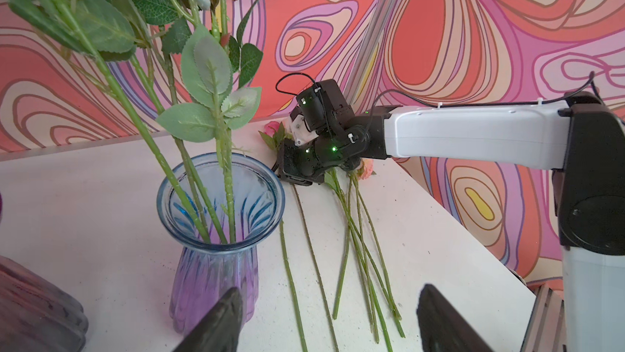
If a plan requires the vase seen at (216, 267) to be left of the gripper in the camera view, is that requirement met?

Yes

Suppose the green stem seen at (292, 288) and the vase seen at (216, 267) were aligned directly in front of the lens, one behind the other. Which would be hidden, the vase seen at (216, 267) or the green stem seen at (292, 288)?

The green stem

Moving straight at a fixed speed, which of the green stem seen at (292, 288) or the vase seen at (216, 267) would take the camera fewer seconds to touch?

The vase

